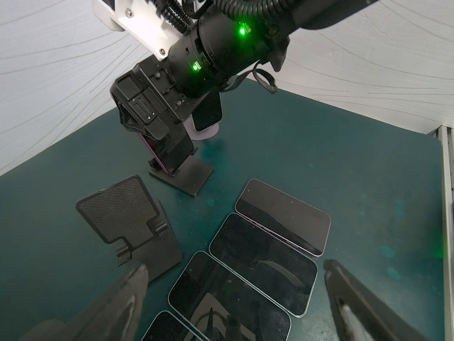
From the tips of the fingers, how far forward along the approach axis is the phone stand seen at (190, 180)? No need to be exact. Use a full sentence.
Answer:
Projected onto the approach axis, the distance from the fingertips to the phone stand seen at (190, 180) comes to 25 centimeters.
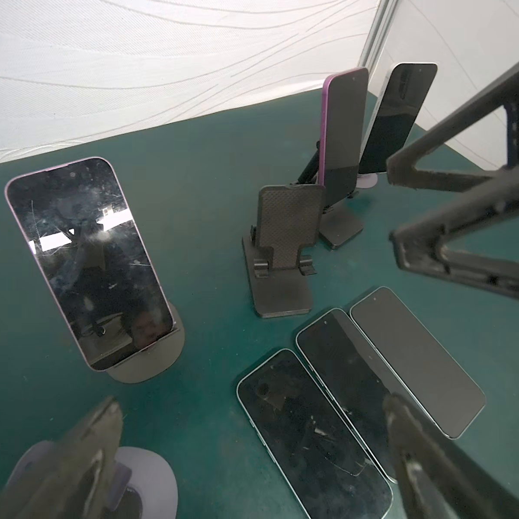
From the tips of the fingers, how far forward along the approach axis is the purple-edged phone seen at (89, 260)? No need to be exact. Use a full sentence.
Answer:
Projected onto the approach axis, the distance from the fingertips to the purple-edged phone seen at (89, 260) comes to 13 centimeters.
